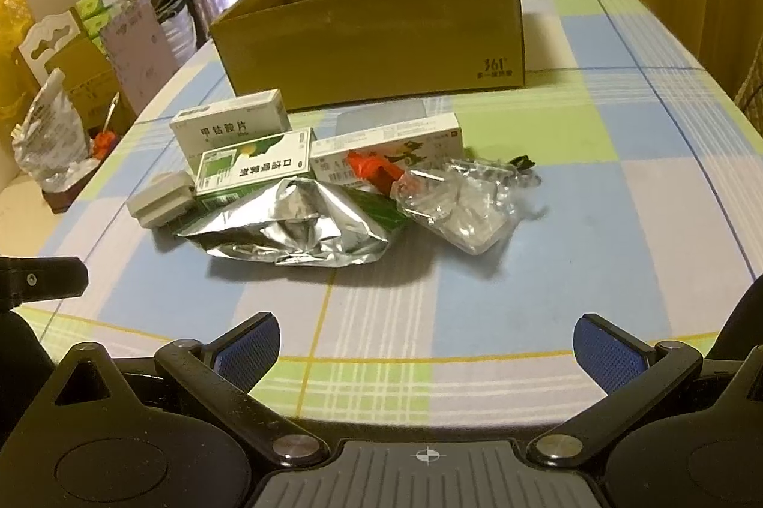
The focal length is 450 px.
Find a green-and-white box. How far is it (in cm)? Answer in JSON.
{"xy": [429, 139], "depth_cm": 36.7}
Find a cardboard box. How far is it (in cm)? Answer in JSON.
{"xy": [419, 17], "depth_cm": 41.9}
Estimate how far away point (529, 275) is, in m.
0.291
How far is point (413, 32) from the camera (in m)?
0.431
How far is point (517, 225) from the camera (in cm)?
32.6
